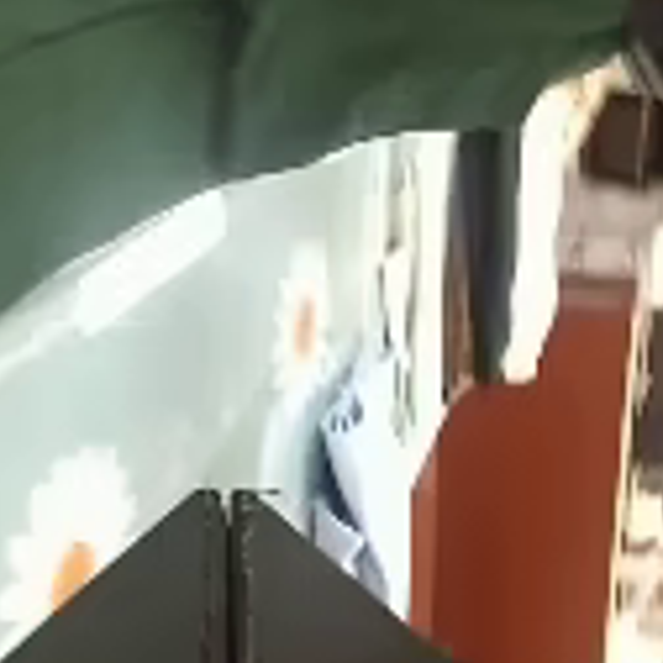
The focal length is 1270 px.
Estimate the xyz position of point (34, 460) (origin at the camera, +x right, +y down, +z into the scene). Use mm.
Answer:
(-109, 47, 456)

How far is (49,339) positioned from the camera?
18.06 inches

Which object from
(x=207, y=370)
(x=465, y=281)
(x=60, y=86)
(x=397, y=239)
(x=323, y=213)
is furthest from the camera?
(x=465, y=281)

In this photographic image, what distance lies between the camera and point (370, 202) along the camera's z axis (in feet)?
2.955

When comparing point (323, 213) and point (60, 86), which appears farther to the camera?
point (323, 213)

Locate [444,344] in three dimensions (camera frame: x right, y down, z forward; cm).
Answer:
(10.7, 1.3, 120.8)

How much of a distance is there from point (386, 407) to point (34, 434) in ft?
1.694

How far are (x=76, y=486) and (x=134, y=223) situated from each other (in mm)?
111

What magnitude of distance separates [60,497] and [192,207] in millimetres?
162

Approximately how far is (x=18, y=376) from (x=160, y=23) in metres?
0.169

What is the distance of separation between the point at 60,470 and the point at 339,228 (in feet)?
1.267

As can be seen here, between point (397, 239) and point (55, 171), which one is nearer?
point (55, 171)

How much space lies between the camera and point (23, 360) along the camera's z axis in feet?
1.446

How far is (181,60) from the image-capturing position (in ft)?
1.791

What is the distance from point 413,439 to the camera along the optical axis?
1.097 m

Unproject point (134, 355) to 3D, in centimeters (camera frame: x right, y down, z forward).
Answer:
(-8.4, 1.0, 53.4)

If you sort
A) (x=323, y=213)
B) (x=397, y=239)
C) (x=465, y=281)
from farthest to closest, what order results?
(x=465, y=281) → (x=397, y=239) → (x=323, y=213)

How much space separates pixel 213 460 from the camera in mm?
643

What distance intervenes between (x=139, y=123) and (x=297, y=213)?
231mm

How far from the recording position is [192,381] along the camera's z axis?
1.972 feet

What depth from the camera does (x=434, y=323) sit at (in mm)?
1146

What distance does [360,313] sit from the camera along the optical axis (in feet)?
2.980
